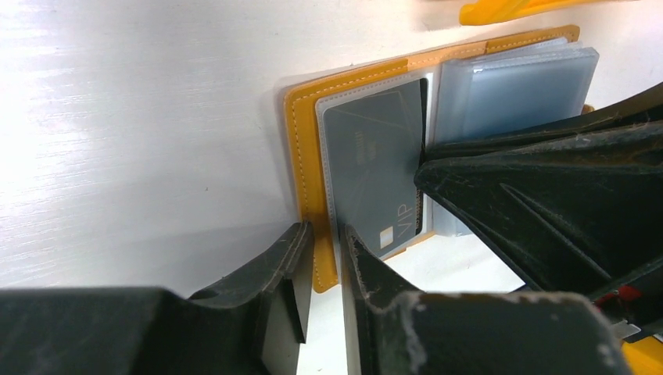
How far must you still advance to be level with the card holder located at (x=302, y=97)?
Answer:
About 2.0 centimetres, forward only.
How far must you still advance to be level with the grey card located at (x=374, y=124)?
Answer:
About 2.8 centimetres, forward only.
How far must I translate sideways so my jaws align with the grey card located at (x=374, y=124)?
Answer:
Roughly 2.0 centimetres right for the grey card located at (x=374, y=124).
